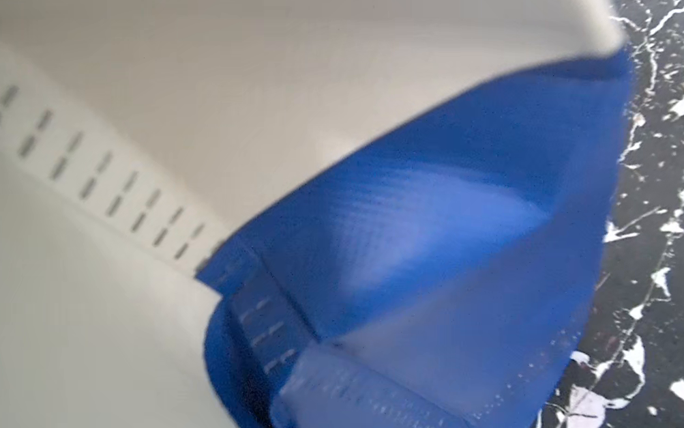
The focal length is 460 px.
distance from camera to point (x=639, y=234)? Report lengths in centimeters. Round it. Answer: 22 centimeters
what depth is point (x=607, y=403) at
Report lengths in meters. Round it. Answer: 0.20 meters
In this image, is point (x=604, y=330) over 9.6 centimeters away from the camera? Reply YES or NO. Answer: YES
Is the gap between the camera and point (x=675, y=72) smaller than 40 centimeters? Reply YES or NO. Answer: YES
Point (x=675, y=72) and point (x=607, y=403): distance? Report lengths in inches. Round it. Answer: 6 inches
